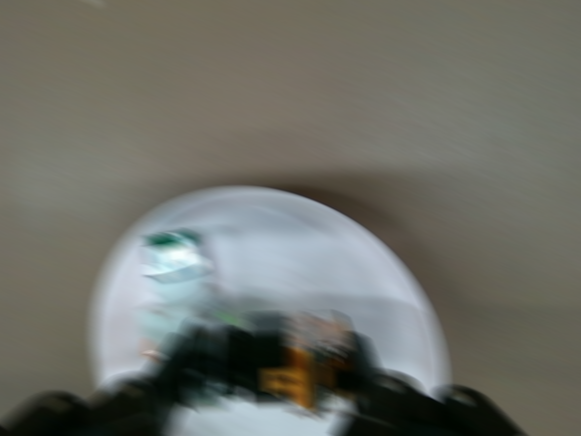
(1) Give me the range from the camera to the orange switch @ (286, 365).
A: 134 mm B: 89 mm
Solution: A: 134 mm
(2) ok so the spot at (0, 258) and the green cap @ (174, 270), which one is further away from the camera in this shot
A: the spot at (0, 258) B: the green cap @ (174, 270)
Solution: A: the spot at (0, 258)
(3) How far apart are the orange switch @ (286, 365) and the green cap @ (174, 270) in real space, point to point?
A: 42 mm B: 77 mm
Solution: B: 77 mm
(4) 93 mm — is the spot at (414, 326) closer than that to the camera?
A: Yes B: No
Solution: B: No
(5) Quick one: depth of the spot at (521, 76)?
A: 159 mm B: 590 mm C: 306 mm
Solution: A: 159 mm
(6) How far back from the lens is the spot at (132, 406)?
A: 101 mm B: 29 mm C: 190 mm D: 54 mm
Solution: A: 101 mm
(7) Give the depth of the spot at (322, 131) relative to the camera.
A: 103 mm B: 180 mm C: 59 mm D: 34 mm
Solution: B: 180 mm
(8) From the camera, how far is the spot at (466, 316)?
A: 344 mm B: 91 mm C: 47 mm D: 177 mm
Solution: D: 177 mm
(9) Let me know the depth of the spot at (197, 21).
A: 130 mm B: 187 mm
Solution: B: 187 mm
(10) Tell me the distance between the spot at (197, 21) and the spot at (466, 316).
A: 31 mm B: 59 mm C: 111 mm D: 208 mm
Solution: D: 208 mm
